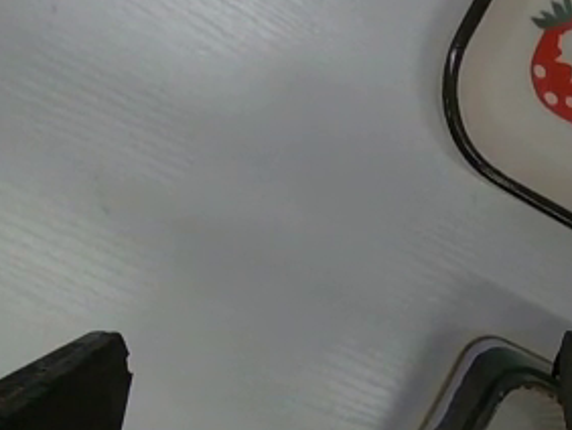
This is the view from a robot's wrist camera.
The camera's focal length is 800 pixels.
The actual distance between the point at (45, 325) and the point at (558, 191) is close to 222mm.
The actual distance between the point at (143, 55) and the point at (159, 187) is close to 52mm.
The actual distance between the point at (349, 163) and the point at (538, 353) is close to 122mm.
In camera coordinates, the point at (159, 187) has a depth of 329mm.
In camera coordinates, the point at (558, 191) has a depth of 330mm.
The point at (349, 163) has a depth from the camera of 328mm.
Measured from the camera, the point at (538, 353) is 346mm away.
